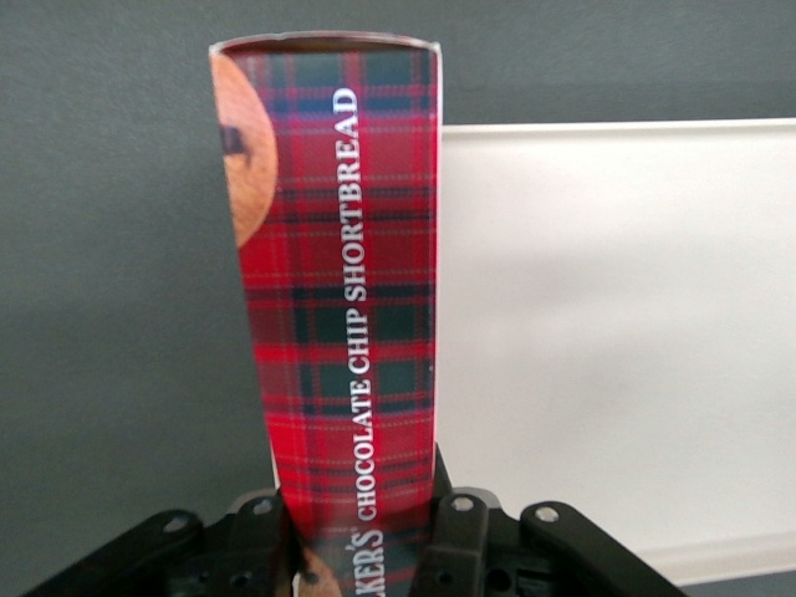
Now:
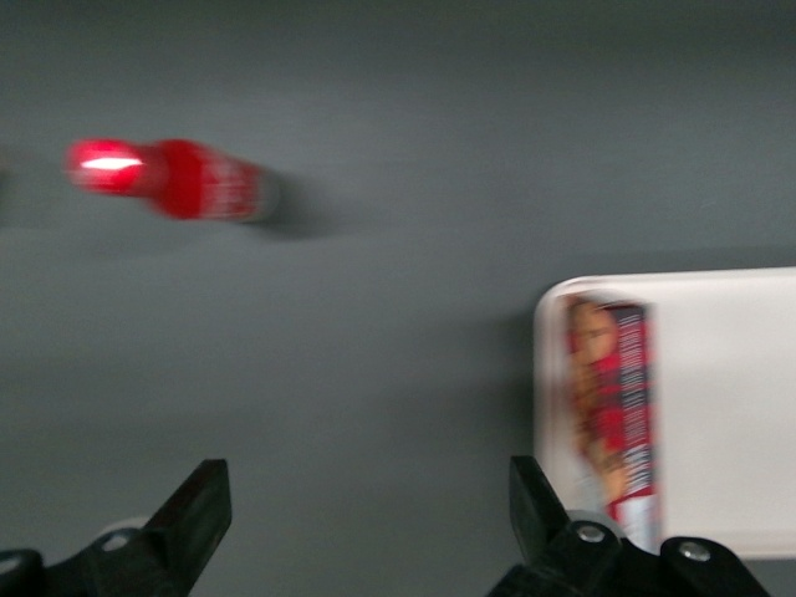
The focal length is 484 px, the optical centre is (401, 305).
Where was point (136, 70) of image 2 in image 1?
out of view
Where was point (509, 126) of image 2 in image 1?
out of view
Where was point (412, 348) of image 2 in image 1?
[66, 266]
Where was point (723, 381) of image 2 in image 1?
[614, 307]
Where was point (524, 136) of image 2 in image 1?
out of view
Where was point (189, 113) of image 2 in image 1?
out of view
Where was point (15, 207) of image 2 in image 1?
out of view
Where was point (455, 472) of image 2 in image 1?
[184, 480]
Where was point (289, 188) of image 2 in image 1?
out of view
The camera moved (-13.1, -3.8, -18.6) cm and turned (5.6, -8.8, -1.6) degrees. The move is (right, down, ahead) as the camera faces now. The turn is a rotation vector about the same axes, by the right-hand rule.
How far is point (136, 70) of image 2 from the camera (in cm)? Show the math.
Match in image 1: out of view, so can't triangulate
Depth by eye ≈ 40.2 cm
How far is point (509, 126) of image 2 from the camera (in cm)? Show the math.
Match in image 1: out of view, so can't triangulate
Depth by eye ≈ 40.6 cm
